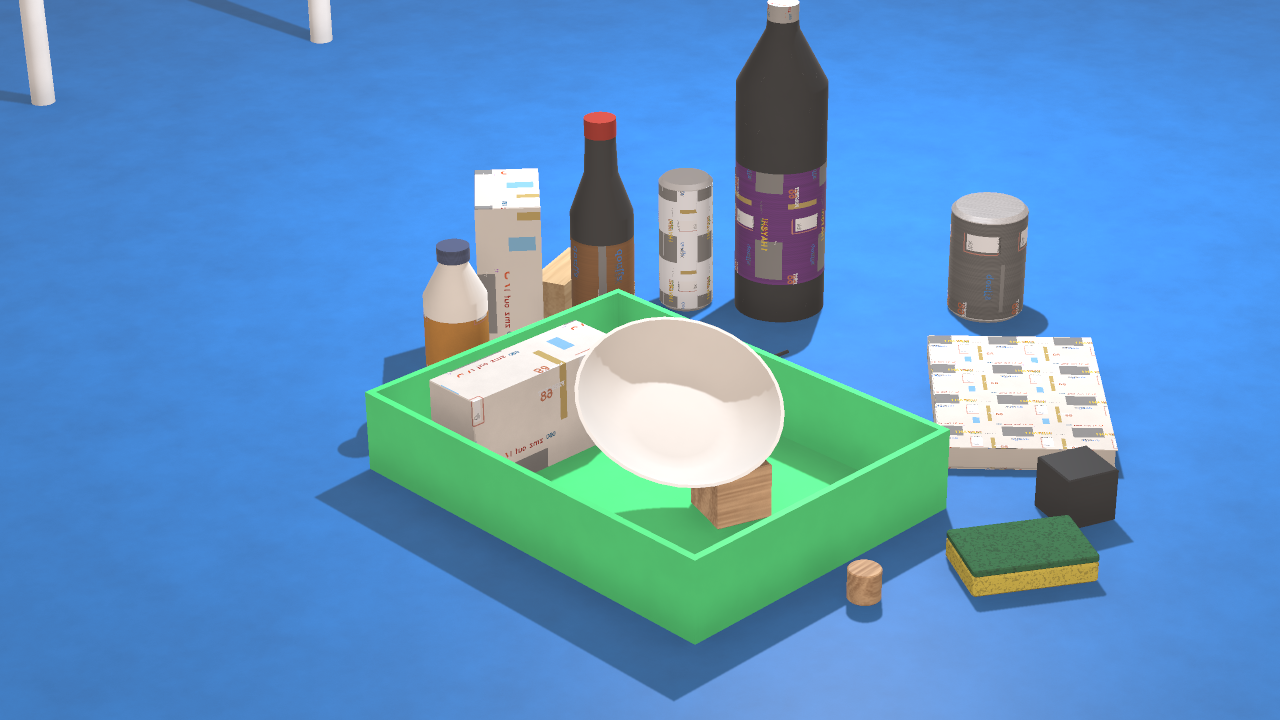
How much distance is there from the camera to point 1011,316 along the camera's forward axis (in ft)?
8.01

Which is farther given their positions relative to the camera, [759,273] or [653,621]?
[759,273]

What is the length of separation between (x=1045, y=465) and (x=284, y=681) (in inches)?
25.76

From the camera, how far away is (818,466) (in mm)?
2176

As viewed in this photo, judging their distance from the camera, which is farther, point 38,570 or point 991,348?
point 991,348

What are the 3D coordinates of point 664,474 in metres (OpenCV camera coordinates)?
(0.020, 0.094, 2.053)

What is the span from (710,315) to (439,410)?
41.8 centimetres

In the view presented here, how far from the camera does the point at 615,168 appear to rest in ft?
7.61

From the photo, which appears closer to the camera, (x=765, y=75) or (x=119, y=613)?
(x=119, y=613)

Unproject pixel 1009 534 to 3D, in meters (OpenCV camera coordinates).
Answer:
(0.298, 0.141, 2.025)

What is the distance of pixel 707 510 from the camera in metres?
2.09

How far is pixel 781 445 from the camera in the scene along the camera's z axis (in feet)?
7.25

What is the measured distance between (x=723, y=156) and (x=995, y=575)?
967 mm

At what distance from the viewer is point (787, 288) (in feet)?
7.97

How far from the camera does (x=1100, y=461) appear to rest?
6.837 feet

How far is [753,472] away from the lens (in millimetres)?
2071

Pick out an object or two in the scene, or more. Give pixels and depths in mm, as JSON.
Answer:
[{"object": "bowl", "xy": [679, 402], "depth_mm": 2110}, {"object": "bottle", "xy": [780, 173], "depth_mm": 2377}]

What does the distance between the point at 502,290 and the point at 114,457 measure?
0.38 m
